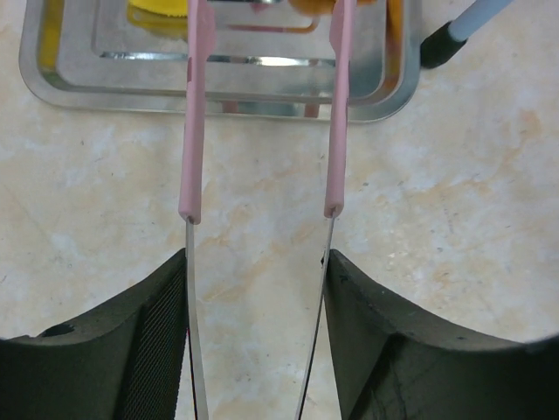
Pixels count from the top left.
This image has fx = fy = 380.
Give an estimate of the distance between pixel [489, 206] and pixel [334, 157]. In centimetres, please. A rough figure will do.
15 cm
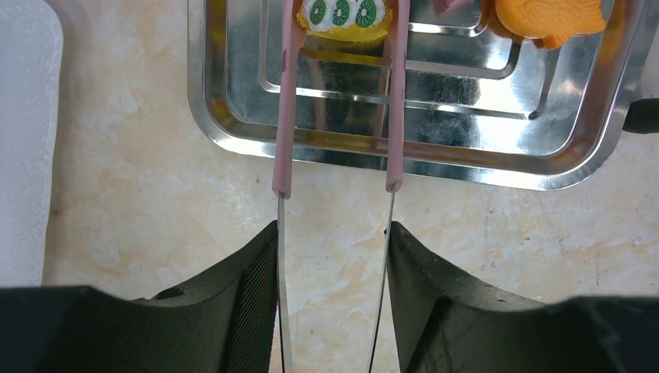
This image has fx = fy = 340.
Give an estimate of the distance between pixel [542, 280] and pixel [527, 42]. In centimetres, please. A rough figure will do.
16 cm
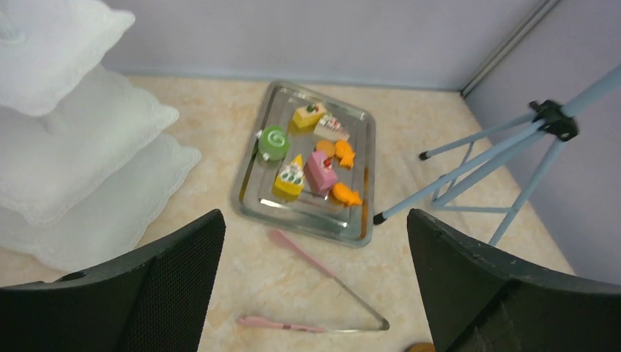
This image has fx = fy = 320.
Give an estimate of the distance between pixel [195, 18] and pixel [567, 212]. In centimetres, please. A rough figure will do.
94 cm
